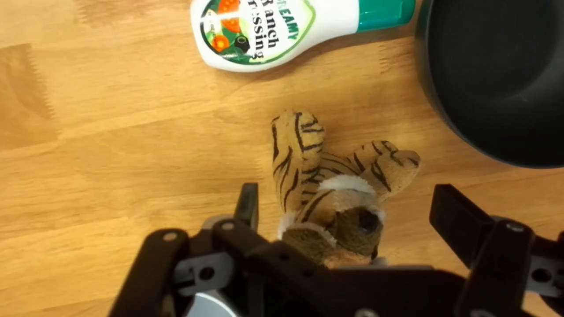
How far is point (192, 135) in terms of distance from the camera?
269 millimetres

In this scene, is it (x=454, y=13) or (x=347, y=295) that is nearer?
(x=347, y=295)

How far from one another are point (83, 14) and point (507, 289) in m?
0.301

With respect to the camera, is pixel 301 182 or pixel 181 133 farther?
pixel 181 133

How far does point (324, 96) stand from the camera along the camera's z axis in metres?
0.261

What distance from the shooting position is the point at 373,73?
0.840ft

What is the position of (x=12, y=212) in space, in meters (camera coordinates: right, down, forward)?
(-0.238, 0.047, 0.286)

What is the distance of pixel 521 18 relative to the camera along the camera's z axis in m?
0.244

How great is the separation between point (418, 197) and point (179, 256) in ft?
0.779

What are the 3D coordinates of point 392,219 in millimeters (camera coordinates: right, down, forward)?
(98, 54, 288)

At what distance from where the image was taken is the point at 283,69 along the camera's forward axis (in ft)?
0.837

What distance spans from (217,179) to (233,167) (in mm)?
18

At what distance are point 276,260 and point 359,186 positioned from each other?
0.333 feet

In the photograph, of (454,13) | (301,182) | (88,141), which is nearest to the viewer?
(301,182)

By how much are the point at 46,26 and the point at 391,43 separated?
265 millimetres

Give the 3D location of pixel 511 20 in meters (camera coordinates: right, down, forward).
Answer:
(0.173, -0.105, 0.245)

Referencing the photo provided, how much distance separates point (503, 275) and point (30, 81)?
1.066 ft

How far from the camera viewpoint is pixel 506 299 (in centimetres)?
7.4

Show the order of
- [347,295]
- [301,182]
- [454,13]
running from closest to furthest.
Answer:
[347,295] < [301,182] < [454,13]

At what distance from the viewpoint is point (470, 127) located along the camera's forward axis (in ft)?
0.793

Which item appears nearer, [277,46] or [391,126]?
[277,46]

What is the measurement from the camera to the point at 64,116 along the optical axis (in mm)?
265

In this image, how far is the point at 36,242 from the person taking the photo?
0.294 metres
